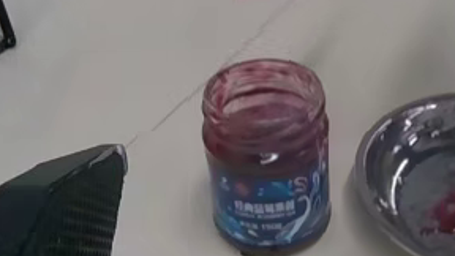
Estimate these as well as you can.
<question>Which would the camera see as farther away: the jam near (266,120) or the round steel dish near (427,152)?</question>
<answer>The round steel dish</answer>
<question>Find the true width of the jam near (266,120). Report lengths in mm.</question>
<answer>50 millimetres</answer>
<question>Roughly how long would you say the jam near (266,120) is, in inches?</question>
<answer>3.4 inches</answer>
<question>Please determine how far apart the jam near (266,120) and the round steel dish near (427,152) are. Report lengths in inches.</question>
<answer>4.7 inches</answer>
